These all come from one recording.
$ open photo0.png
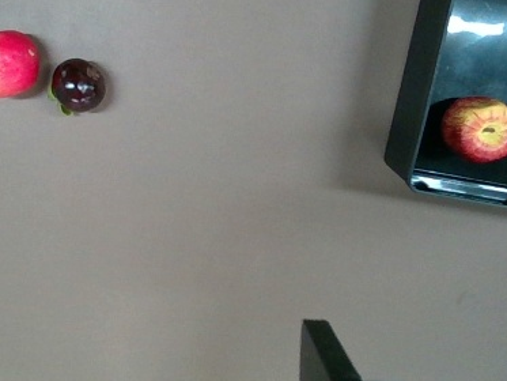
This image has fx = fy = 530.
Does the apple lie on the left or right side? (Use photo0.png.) right
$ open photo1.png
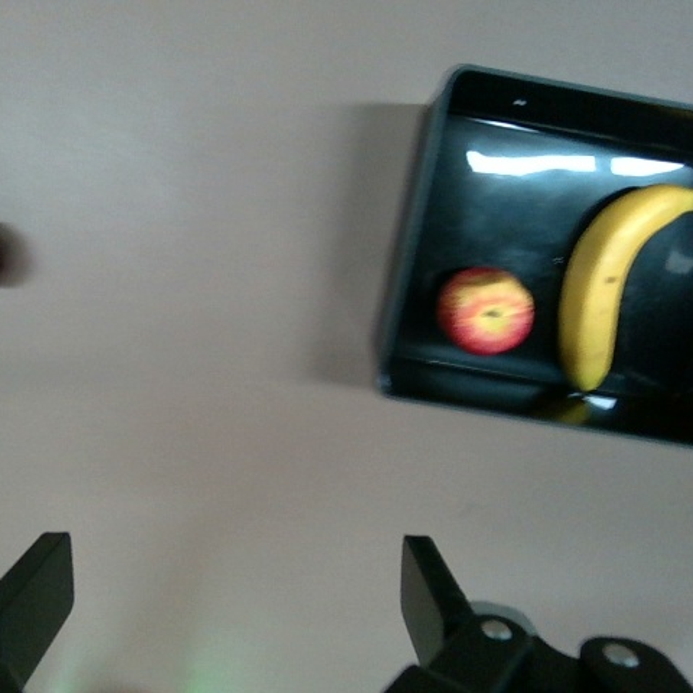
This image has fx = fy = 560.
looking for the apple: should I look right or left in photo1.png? right
